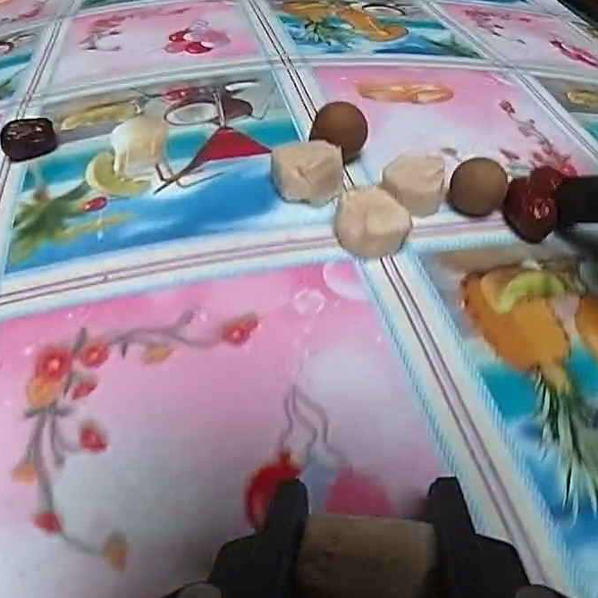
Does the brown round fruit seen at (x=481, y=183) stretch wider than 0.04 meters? Nope
